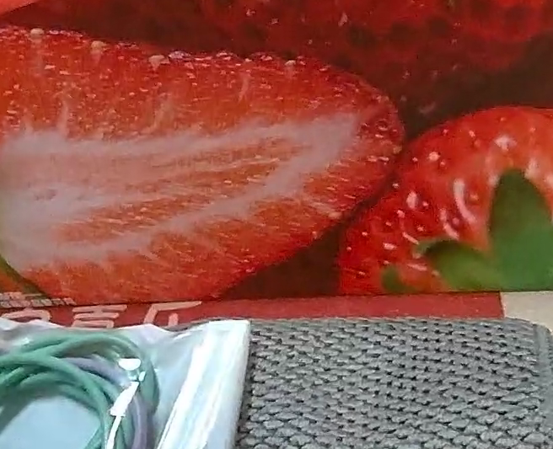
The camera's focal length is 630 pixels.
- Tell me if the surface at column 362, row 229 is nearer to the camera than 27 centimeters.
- Yep
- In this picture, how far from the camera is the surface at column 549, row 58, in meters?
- Roughly 0.154 meters
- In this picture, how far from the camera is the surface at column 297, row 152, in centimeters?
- Roughly 18.7 centimeters
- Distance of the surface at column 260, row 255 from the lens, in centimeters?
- Roughly 21.6 centimeters
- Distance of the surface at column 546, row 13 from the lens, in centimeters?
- Roughly 14.6 centimeters
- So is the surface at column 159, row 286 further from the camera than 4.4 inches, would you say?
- Yep
